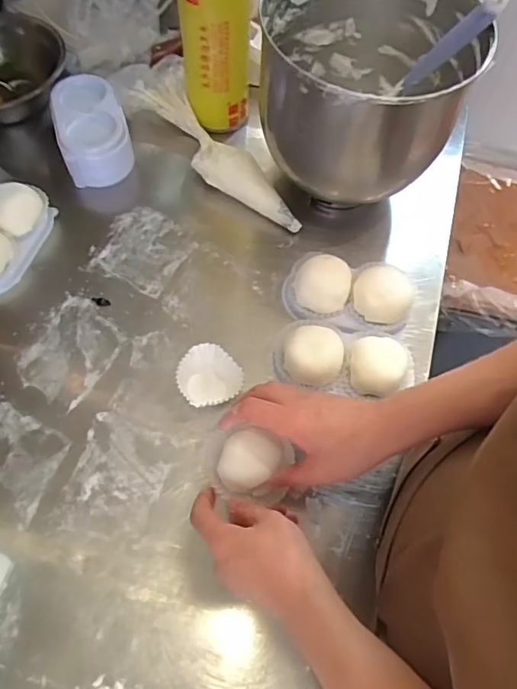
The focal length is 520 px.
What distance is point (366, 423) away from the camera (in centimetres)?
41.3

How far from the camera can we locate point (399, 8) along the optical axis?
0.589 m

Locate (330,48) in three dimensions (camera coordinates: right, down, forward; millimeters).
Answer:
(90, -370, 647)

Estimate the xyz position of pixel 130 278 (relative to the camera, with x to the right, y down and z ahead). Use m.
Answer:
(-0.151, -0.078, 0.611)

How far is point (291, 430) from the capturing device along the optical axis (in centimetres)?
43.0

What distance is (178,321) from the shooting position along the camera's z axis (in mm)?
586

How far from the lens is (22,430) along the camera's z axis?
52.3 cm

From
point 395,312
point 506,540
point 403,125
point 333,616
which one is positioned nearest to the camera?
point 506,540

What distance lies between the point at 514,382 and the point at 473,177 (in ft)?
2.727

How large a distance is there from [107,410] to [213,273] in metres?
0.201

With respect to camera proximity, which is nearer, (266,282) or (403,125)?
(403,125)

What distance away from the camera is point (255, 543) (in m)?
0.398

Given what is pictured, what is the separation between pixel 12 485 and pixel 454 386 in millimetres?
413

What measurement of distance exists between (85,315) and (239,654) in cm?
37.7

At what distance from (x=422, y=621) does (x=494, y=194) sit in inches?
37.90

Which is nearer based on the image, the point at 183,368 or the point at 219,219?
the point at 183,368

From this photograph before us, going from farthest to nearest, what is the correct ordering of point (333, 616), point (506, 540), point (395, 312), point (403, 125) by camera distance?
point (395, 312), point (403, 125), point (333, 616), point (506, 540)

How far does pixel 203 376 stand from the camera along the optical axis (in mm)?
534

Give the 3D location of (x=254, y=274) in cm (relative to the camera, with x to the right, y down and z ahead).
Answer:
(-0.5, -8.4, 62.3)

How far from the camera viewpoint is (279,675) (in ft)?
1.433

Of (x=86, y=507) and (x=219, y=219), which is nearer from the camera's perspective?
(x=86, y=507)

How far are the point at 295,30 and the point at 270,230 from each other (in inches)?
9.10

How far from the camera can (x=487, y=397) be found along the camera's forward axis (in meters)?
0.374
